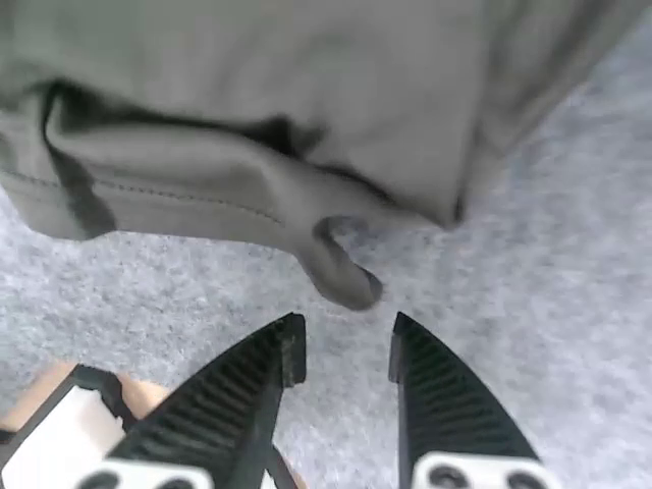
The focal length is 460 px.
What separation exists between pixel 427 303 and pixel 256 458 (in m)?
0.07

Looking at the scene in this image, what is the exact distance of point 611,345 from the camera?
14.3 centimetres

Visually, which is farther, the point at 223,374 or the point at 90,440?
the point at 90,440

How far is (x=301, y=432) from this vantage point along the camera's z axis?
0.571ft

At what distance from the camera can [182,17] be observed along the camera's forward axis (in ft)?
0.35

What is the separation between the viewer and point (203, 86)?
115 millimetres

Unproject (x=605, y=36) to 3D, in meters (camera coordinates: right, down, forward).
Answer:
(0.060, -0.047, 0.103)

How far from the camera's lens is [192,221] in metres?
0.12

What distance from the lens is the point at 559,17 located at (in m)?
0.10

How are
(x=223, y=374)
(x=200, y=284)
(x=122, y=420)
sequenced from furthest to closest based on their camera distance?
(x=122, y=420) > (x=200, y=284) > (x=223, y=374)

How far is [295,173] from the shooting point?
118 millimetres

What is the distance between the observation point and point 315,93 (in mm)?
114

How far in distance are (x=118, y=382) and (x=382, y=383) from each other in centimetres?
9.8

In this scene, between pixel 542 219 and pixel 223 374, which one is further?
pixel 542 219

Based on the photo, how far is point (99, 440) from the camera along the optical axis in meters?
0.17

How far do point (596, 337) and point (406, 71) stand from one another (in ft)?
0.33

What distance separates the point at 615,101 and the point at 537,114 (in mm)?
18

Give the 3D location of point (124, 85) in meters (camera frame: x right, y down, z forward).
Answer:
(-0.051, -0.039, 0.111)

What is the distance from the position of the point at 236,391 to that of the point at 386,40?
8.6cm

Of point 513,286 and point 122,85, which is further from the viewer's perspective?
point 513,286

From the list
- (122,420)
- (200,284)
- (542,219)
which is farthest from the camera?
(122,420)

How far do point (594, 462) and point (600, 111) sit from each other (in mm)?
129

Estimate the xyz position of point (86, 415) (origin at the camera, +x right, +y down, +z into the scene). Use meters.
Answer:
(-0.089, 0.061, 0.165)
